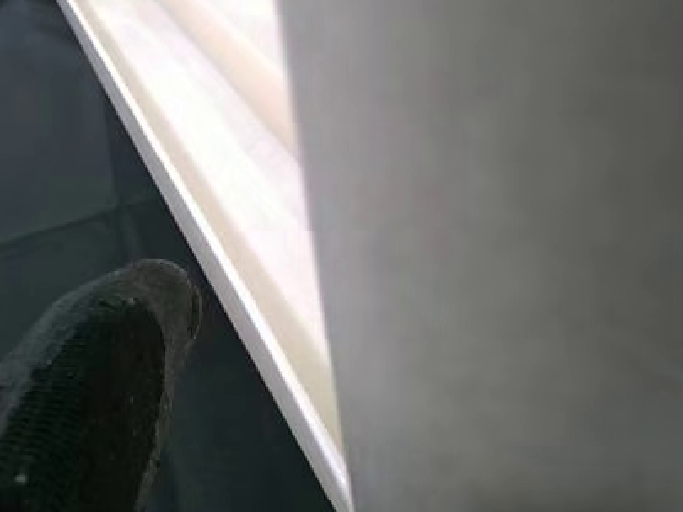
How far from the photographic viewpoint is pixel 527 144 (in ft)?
0.236

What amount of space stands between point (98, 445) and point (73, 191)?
0.242 metres

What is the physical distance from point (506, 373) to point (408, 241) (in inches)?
0.78

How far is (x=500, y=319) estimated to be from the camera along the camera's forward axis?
0.253 ft

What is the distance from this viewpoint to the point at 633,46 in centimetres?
6.4

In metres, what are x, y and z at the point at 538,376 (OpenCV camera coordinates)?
(0.021, 0.013, 0.074)

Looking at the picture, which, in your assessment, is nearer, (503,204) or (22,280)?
(503,204)

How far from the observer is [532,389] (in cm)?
7.5

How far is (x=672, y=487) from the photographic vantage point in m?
0.072

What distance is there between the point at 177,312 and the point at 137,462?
23 millimetres

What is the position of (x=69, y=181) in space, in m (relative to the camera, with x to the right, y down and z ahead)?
(-0.118, -0.033, 0.299)

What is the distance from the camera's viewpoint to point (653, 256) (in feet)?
0.220

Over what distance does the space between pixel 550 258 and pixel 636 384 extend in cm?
1.5

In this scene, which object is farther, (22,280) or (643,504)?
(22,280)

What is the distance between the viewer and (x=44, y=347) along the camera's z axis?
7.7 centimetres

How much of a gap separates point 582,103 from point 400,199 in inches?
1.04

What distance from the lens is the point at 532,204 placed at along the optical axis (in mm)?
73

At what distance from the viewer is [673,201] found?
0.065 m

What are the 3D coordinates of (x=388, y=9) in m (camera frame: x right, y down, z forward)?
(0.006, -0.031, 0.084)

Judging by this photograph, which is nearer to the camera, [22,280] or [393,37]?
[393,37]
